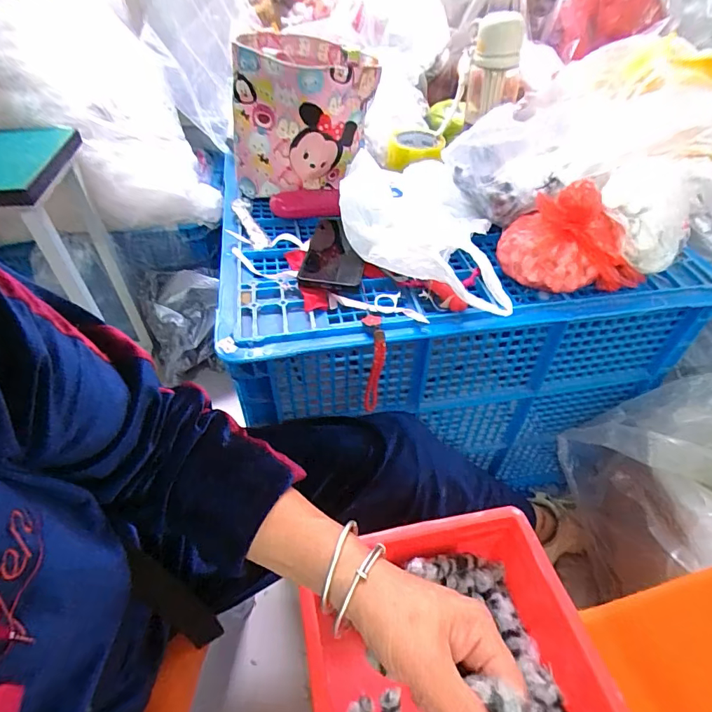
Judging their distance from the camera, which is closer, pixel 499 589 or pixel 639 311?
pixel 499 589

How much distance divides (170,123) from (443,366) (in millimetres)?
839

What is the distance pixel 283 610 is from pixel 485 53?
958 millimetres

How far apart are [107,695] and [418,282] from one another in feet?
1.60

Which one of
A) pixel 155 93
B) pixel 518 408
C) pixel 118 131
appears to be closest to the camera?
pixel 518 408

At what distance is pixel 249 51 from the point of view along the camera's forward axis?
1.947ft

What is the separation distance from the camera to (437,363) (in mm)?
563

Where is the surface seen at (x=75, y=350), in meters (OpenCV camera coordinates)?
(-0.186, -0.004, 0.294)

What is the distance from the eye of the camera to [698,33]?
0.93 metres

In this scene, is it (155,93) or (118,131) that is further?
(155,93)

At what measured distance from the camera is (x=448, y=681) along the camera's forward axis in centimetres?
25.8

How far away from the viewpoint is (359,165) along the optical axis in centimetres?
60.6

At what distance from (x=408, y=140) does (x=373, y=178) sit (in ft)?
0.85

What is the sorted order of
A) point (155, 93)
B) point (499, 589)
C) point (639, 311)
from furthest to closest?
point (155, 93) → point (639, 311) → point (499, 589)

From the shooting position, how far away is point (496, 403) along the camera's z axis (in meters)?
0.65

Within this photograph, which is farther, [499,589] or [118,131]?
[118,131]

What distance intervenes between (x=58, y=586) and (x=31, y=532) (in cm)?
4.4

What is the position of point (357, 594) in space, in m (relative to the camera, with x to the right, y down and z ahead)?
(0.001, 0.158, 0.294)

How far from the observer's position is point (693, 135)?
19.94 inches

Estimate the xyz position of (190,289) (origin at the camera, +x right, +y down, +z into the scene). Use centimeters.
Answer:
(-37.4, -15.1, 100.1)

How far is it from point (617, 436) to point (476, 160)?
428 millimetres

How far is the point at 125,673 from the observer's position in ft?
1.18

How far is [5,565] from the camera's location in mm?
228
